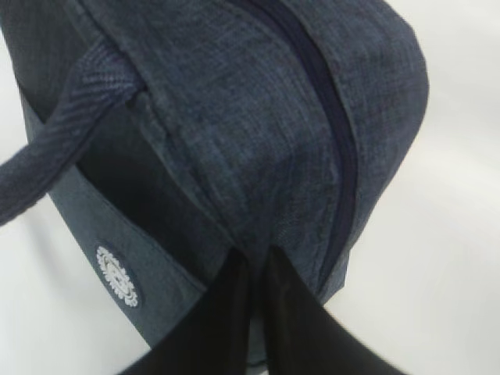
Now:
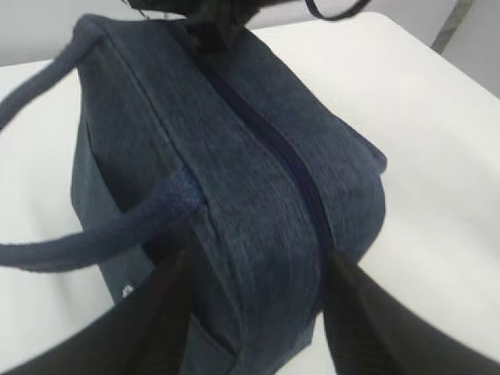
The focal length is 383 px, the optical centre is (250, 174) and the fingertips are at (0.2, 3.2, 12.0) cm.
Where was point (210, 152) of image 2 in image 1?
[152, 29]
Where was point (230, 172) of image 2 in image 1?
[185, 52]
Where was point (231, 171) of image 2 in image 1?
[187, 51]
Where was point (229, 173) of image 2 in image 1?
[183, 54]
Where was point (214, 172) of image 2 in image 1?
[158, 50]
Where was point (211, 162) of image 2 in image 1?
[153, 39]
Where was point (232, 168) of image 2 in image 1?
[189, 47]
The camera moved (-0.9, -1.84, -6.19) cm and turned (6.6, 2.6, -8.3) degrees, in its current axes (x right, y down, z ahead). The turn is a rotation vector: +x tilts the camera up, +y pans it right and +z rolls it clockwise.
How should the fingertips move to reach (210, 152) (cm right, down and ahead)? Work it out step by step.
In image 1: (152, 29)
Lens distortion: small
With the camera's turn undone = (152, 29) rotated by (-6.6, -2.6, 8.3) degrees = (156, 63)
Disparity in y = 63 - 152 = -89 px
Pixels from centre = 63 - 174 = -111 px
Depth = (focal length · move down - pixels from centre · move ahead) / disparity = (383 · (-1.84) - (-111) · (-6.19)) / (-89) = (-704.72 - 687.09) / (-89) = -1391.81 / (-89) = 15.6 cm
Right of the camera = (x - centre x) · depth / focal length = (210 - 250) · 15.6 / 383 = -1.6 cm
Down from the camera = (y - centre y) · depth / focal length = (152 - 174) · 15.6 / 383 = -0.9 cm
Offset = (right, down, depth) - fingertips = (-1.6, -0.9, 15.6) - (0.2, 3.2, 12.0) = (-1.8, -4.1, 3.6) cm
Would the fingertips close on that exact spot? no
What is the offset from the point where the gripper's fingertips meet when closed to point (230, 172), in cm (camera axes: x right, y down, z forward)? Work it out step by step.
In image 1: (185, 52)
Lens distortion: small
With the camera's turn undone = (185, 52) rotated by (-6.6, -2.6, 8.3) degrees = (184, 89)
Disparity in y = 89 - 172 = -83 px
Pixels from centre = 89 - 174 = -85 px
Depth = (focal length · move down - pixels from centre · move ahead) / disparity = (383 · (-1.84) - (-85) · (-6.19)) / (-83) = (-704.72 - 526.15) / (-83) = -1230.87 / (-83) = 14.8 cm
Right of the camera = (x - centre x) · depth / focal length = (230 - 250) · 14.8 / 383 = -0.8 cm
Down from the camera = (y - centre y) · depth / focal length = (172 - 174) · 14.8 / 383 = -0.1 cm
Offset = (right, down, depth) - fingertips = (-0.8, -0.1, 14.8) - (0.2, 3.2, 12.0) = (-1.0, -3.3, 2.8) cm
Would the fingertips close on that exact spot? no
